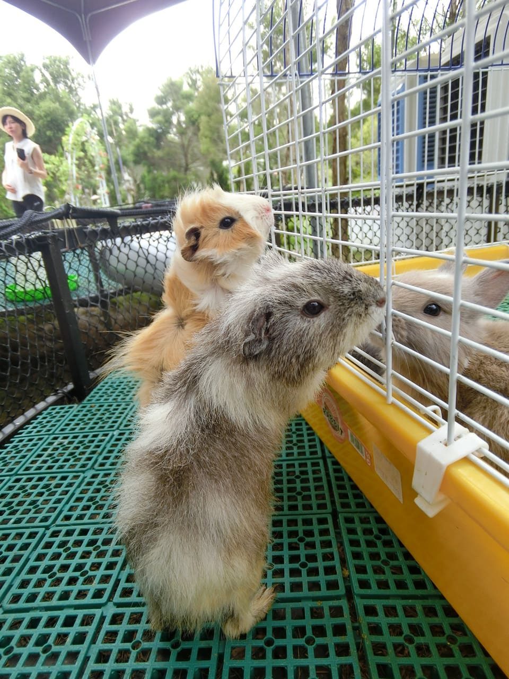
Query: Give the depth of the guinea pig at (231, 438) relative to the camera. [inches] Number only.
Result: 9.0
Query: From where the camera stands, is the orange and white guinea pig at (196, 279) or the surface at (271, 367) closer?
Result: surface at (271, 367)
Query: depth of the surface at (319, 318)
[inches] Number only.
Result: 9.7
